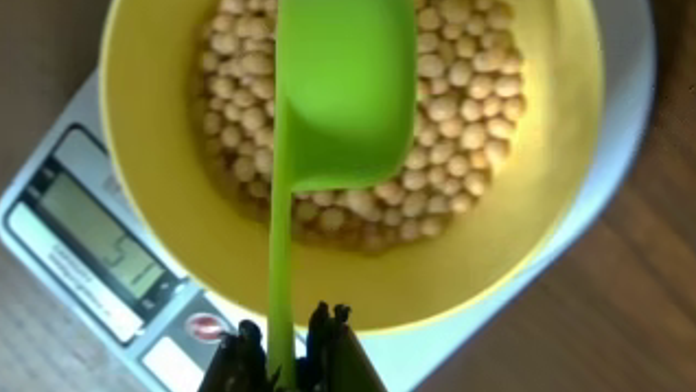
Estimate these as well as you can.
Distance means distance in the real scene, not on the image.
The distance separating pixel (189, 31) and pixel (298, 292) is roughly 3.1 in.
From where the picture was taken, pixel (406, 18) is about 4.7 in away.
Taking depth into account, pixel (143, 99) and pixel (22, 101) are 4.2 in apart.
Pixel (22, 101) sits 10.3 in from the camera.
